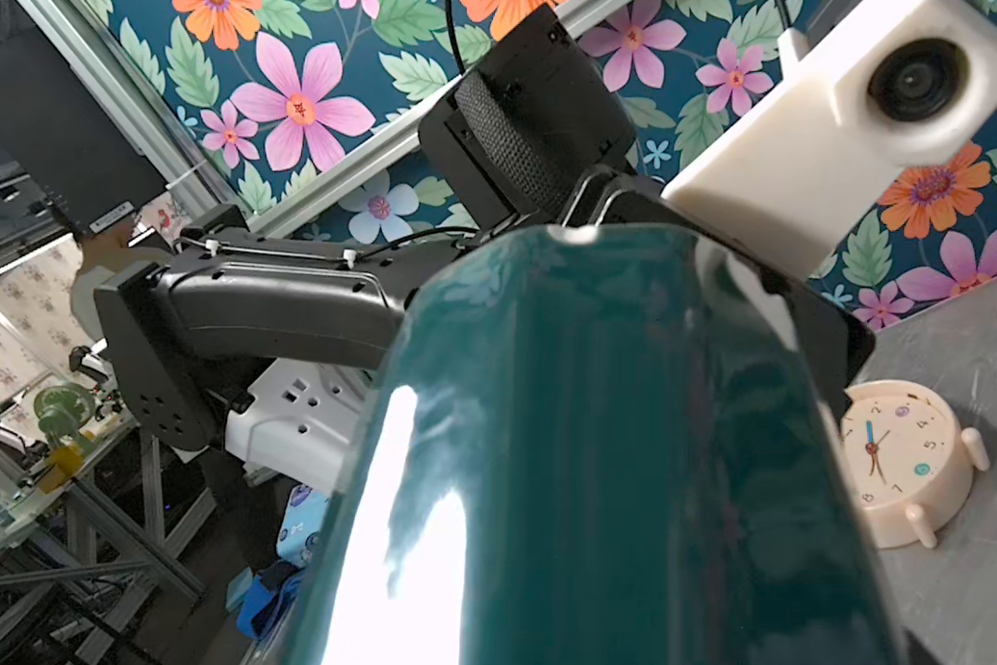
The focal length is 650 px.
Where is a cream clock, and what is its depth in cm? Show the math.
Position in the image: (912, 452)
Endpoints: (902, 381), (933, 546)
Span in the image = √((933 − 902)² + (546 − 381)²) = 168 px
True span ≈ 12.5 cm
Distance = focal length × true span ÷ span in the image = 650 × 12.5 ÷ 168 = 48.4 cm
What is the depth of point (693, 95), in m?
0.629
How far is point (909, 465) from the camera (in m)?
0.461
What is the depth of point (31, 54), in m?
0.749
